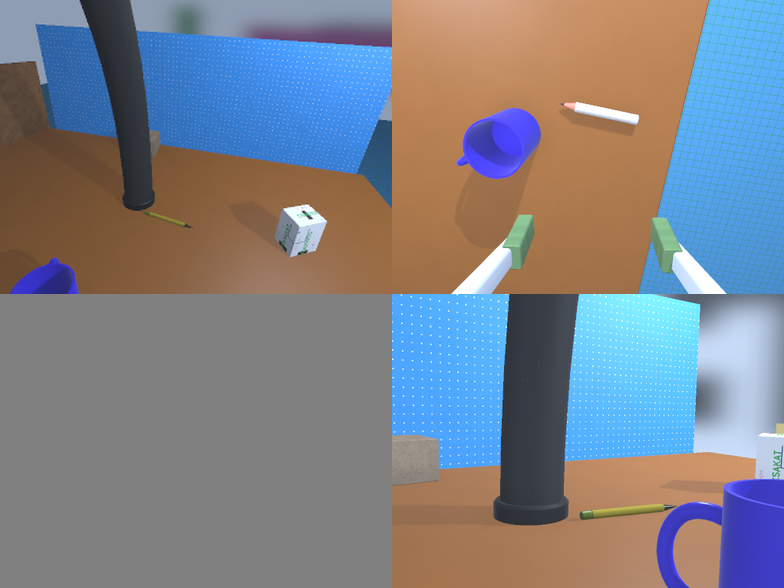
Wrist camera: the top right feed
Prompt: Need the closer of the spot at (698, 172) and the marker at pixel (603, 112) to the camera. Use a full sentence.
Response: Looking at the spot at (698, 172) and the marker at pixel (603, 112), the camera sits closer to the marker at pixel (603, 112).

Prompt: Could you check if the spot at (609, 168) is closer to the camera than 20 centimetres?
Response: No.

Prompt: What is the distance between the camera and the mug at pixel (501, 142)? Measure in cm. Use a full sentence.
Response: The depth of the mug at pixel (501, 142) is 43.8 centimetres.

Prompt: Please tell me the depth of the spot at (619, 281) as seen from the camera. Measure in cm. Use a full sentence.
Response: The distance from the camera to the spot at (619, 281) is 50.7 centimetres.

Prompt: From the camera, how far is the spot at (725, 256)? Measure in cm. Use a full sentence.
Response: Measured from the camera, the spot at (725, 256) is 133.8 centimetres away.

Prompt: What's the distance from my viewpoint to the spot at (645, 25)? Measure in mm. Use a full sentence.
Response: The spot at (645, 25) appears at a camera distance of 379 millimetres.

